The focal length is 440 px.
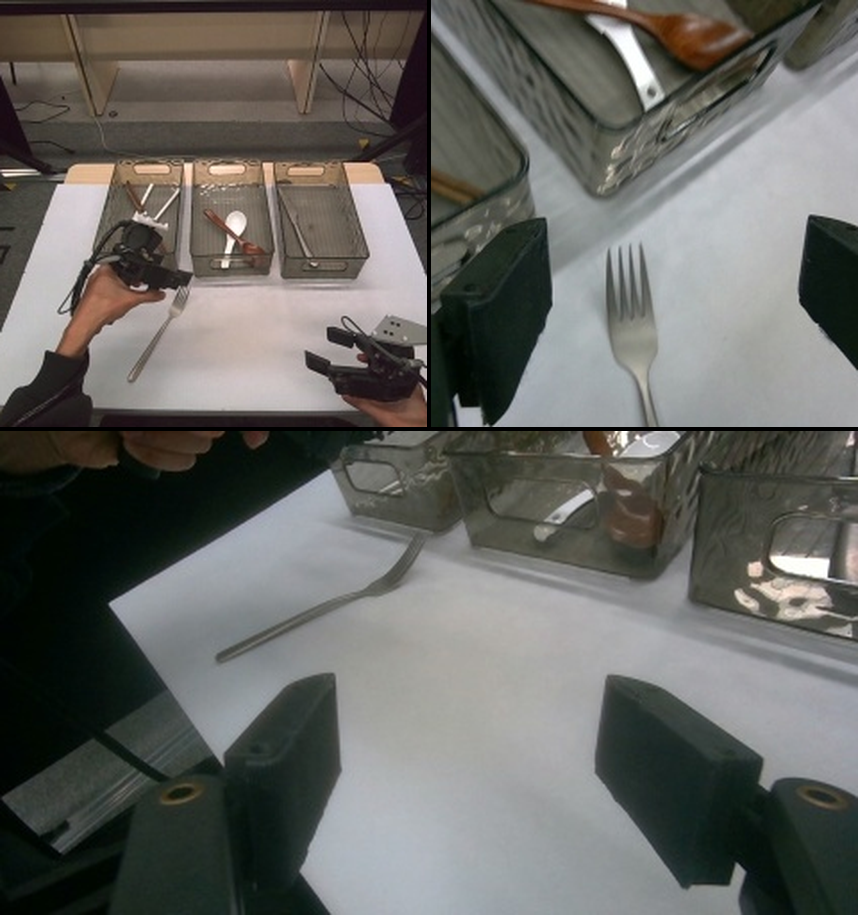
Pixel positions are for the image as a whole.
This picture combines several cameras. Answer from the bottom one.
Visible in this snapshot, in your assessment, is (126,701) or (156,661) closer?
(156,661)

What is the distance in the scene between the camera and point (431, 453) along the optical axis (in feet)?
1.109

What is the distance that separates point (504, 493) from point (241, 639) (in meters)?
0.235

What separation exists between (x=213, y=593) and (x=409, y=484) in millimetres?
227

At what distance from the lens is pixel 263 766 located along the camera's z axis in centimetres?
6.5

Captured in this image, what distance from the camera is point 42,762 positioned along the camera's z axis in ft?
4.301

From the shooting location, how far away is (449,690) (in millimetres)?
255

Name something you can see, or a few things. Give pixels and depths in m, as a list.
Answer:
- fork (324, 610): 0.357 m

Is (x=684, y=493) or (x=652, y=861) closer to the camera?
(x=652, y=861)

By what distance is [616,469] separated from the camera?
228 millimetres

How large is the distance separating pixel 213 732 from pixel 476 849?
0.198m

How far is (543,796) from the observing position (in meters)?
0.195

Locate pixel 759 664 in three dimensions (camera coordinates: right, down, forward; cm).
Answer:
(15.8, -0.4, 20.7)

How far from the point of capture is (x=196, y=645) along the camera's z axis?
376 mm

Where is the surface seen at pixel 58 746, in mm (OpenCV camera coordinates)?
(-1109, 221, 1305)

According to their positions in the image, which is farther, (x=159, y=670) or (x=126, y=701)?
(x=126, y=701)

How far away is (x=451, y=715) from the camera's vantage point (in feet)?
0.793

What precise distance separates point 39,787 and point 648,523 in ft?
5.871
